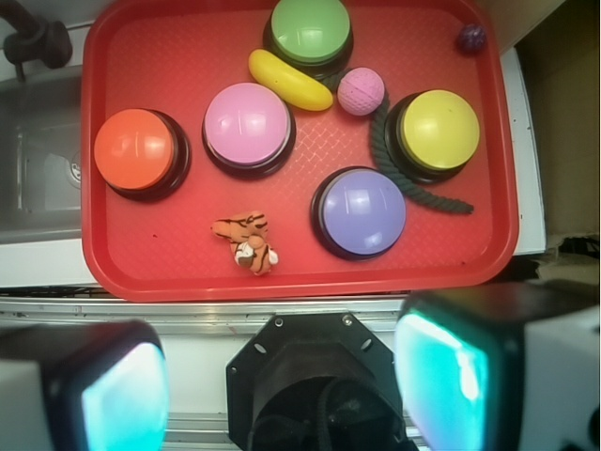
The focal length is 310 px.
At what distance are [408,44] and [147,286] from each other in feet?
1.151

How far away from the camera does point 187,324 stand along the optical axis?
0.281 metres

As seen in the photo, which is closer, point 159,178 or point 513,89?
point 159,178

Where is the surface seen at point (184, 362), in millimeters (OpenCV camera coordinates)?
(-94, 123, 283)

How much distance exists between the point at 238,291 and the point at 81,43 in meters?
0.310

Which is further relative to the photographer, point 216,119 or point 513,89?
point 513,89

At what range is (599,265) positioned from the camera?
0.267 meters

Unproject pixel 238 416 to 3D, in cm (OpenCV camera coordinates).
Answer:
(-4.1, 16.3, 26.5)

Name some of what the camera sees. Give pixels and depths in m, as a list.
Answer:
- orange button (138, 150): 0.260 m
- red tray (141, 56): 0.301 m
- small orange plush tiger (247, 242): 0.265 m
- yellow banana toy (289, 81): 0.273 m

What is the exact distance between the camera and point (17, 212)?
0.968 ft

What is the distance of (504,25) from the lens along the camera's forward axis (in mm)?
281

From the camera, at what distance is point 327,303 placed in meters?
0.281

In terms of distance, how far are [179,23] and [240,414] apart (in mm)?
382

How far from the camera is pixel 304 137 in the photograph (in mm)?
296

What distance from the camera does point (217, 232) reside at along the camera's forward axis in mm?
277

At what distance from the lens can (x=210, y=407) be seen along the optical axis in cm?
28.2

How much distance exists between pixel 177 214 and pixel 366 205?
0.173 metres
